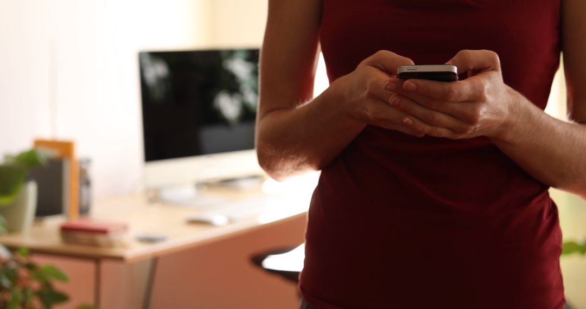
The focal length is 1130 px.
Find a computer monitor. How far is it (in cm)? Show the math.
Location: (198, 115)
Opposite edges: (187, 184), (209, 50)
Apparent span = √((209 − 187)² + (184 − 50)²) = 136 px
True span ≈ 43.3 cm
Distance = focal length × true span ÷ apparent span = 1130 × 43.3 ÷ 136 = 359.8 cm
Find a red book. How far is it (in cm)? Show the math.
Location: (94, 227)
Opposite edges: (61, 226), (127, 227)
Apparent span = √((127 − 61)² + (227 − 226)²) = 66 px
True span ≈ 17.2 cm
Distance = focal length × true span ÷ apparent span = 1130 × 17.2 ÷ 66 = 294.5 cm
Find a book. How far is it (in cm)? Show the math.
Location: (95, 233)
Opposite edges: (60, 230), (126, 234)
Apparent span = √((126 − 60)² + (234 − 230)²) = 66 px
True span ≈ 16.9 cm
Distance = focal length × true span ÷ apparent span = 1130 × 16.9 ÷ 66 = 289.3 cm
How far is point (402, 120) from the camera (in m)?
1.77
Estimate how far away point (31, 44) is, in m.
3.40
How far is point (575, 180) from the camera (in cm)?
187.5
